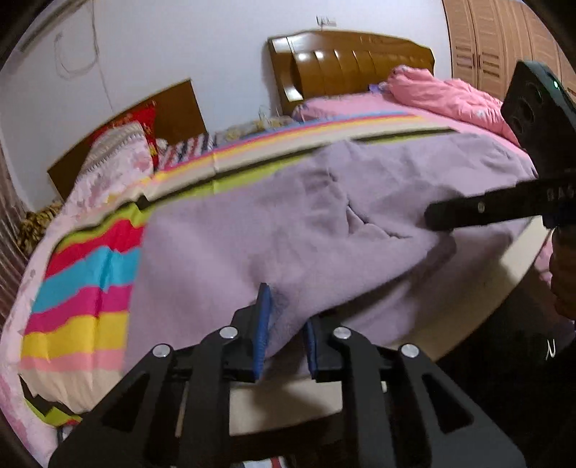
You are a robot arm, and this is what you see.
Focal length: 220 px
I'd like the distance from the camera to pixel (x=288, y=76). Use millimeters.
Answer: 1314mm
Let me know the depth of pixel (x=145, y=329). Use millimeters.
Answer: 132mm
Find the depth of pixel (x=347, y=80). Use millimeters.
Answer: 1346mm
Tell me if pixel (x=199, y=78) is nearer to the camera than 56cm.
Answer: no
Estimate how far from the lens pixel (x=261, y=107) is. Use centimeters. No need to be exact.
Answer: 149cm
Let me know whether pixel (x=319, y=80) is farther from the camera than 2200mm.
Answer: no
